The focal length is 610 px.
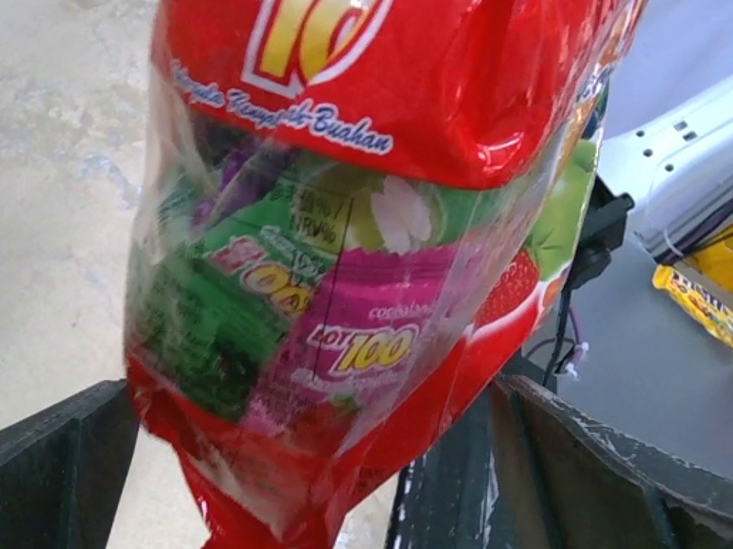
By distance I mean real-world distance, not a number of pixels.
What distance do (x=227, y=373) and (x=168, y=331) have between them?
0.040ft

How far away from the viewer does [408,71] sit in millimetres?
70

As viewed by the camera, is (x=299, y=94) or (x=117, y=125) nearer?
(x=299, y=94)

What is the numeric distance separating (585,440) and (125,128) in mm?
453

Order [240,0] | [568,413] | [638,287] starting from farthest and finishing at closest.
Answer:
[638,287] → [568,413] → [240,0]

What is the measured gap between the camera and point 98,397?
0.409ft

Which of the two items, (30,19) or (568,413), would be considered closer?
(568,413)

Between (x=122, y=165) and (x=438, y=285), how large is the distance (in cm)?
41.2

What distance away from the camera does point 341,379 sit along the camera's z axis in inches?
3.72

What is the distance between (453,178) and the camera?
76mm

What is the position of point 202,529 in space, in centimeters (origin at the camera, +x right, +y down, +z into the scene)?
(-8.7, 13.6, 31.8)

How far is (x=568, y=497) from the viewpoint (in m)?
0.102

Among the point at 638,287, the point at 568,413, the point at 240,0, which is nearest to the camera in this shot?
the point at 240,0

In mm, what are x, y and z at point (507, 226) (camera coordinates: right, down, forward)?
(21, -7, 91)

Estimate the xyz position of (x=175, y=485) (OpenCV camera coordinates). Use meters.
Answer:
(-0.104, 0.115, 0.324)

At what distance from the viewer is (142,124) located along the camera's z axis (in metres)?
0.482

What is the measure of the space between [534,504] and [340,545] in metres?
0.265

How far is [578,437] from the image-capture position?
10.2 centimetres

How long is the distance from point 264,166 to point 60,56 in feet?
1.615

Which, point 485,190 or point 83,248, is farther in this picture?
point 83,248

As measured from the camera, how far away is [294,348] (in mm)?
91

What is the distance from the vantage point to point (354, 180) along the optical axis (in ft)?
0.245
